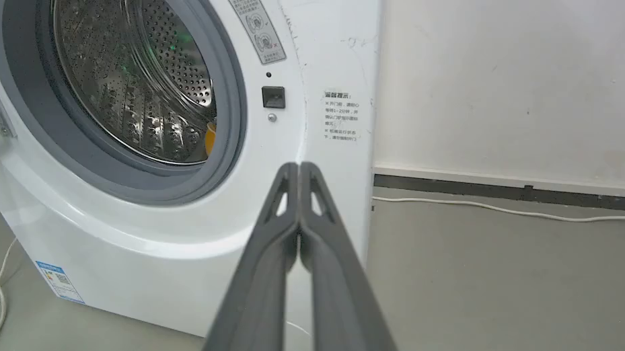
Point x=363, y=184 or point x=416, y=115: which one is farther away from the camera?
point x=416, y=115
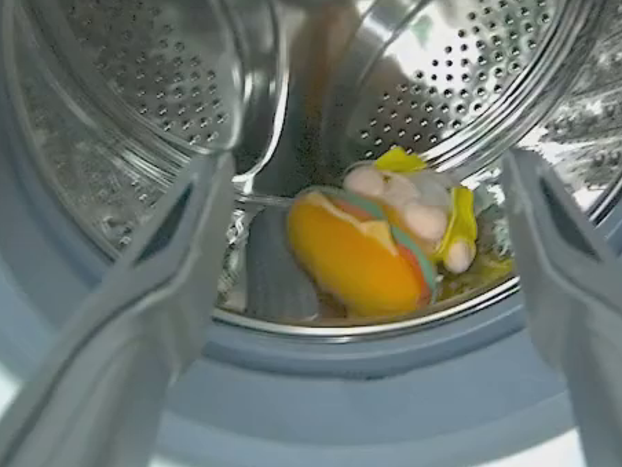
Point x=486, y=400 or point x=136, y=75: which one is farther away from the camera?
point x=136, y=75
